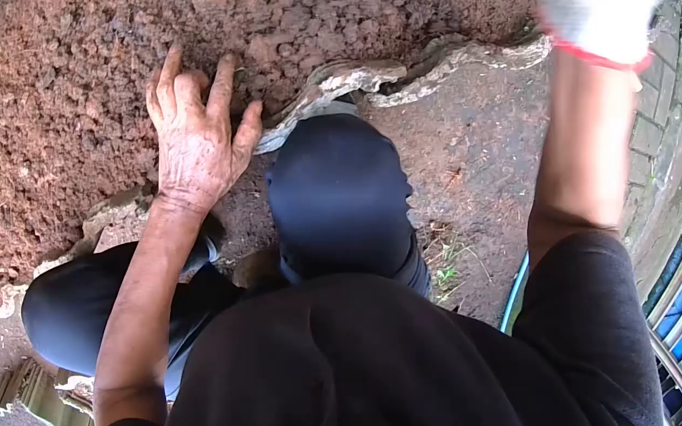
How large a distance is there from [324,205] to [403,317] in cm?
9.4

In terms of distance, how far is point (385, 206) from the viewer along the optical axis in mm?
260

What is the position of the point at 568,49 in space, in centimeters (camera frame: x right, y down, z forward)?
(10.8, -8.2, 11.8)

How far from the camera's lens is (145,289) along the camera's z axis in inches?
10.16

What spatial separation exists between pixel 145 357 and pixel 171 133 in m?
0.205

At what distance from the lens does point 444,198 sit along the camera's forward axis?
2.575 ft

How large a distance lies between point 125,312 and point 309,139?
0.222 metres

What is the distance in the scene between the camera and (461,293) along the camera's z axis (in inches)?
37.26

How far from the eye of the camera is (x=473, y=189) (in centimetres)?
79.2

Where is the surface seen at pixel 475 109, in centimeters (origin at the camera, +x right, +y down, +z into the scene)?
(30.2, -24.0, 68.6)

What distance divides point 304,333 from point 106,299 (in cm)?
25.0

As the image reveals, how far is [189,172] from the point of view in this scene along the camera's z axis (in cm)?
28.0

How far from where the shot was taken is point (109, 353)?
0.739 ft

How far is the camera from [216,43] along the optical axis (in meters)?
0.301

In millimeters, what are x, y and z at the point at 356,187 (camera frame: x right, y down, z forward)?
(11, -18, 235)

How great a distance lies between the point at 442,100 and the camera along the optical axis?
2.172ft
